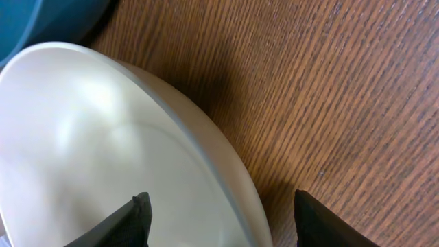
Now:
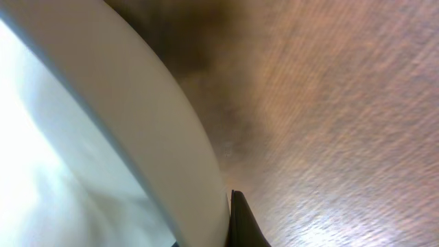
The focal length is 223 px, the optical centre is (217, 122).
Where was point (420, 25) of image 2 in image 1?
[355, 207]
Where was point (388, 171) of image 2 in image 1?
out of view
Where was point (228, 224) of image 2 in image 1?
on the gripper
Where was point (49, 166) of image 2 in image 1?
out of view
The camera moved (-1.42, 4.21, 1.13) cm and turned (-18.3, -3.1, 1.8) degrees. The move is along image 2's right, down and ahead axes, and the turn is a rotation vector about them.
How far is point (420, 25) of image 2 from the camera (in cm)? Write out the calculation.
Same point in image 1: (355, 207)
Lens distortion: small
Without the rotation = (355, 207) rotated by (18.3, 3.1, -1.8) degrees = (364, 129)
Shift in y = 129 - 25 = 104 px
Pixels from centre = 129 - 122 = 7 px
Depth = (focal length * move down - pixels from centre * move ahead) / shift = (223 * 4.21 - 7 * 1.13) / 104 = (938.83 - 7.91) / 104 = 930.92 / 104 = 9.0 cm
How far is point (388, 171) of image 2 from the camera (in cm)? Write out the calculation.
Same point in image 1: out of view, so can't triangulate
Depth ≈ 12.0 cm
